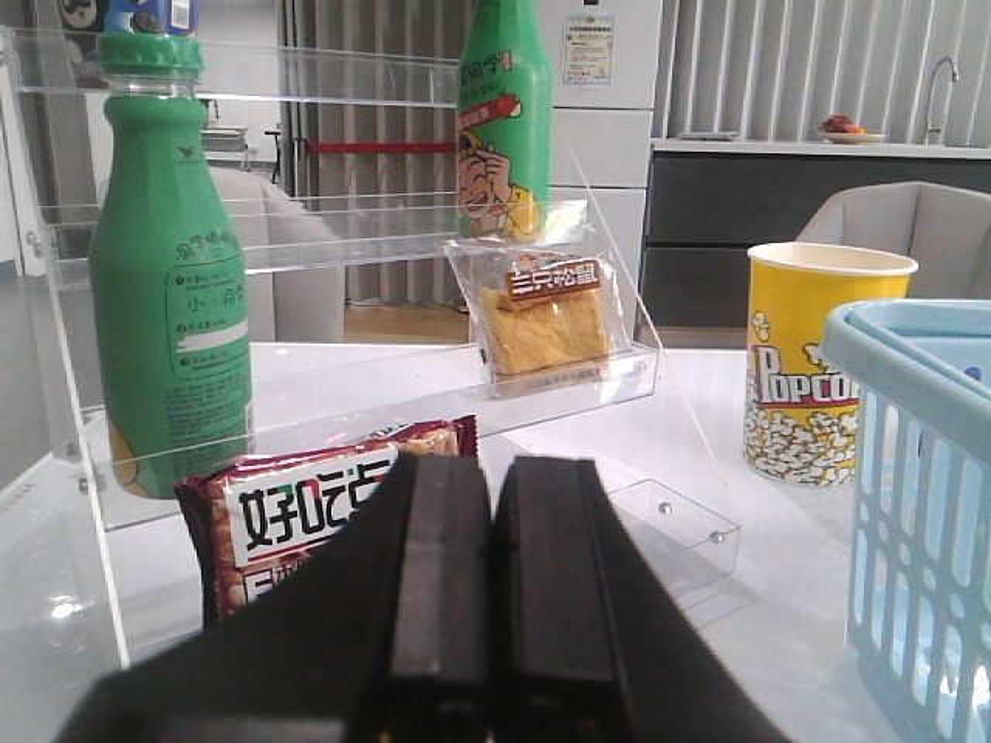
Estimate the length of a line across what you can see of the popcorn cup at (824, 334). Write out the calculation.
Physical size: about 19.6 cm
Opposite edges: (808, 483), (834, 244)
Apparent size = sqrt((834 - 808)^2 + (483 - 244)^2) = 240 px
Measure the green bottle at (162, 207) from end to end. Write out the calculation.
Physical size: about 18.6 cm
Opposite edges: (149, 34), (183, 474)
Apparent size = sqrt((183 - 149)^2 + (474 - 34)^2) = 441 px
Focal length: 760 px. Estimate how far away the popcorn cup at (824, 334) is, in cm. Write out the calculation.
Depth = focal length * physical size / apparent size = 760 * 19.6 / 240 = 62.1 cm
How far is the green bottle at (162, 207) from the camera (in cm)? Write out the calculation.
Depth = focal length * physical size / apparent size = 760 * 18.6 / 441 = 32.1 cm
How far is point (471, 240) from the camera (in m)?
0.50
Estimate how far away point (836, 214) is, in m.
1.66
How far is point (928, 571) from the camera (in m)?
0.33
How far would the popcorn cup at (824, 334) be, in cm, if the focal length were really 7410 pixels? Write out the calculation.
Depth = focal length * physical size / apparent size = 7410 * 19.6 / 240 = 605.1 cm
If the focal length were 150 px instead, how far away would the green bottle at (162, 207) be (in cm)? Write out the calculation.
Depth = focal length * physical size / apparent size = 150 * 18.6 / 441 = 6.3 cm
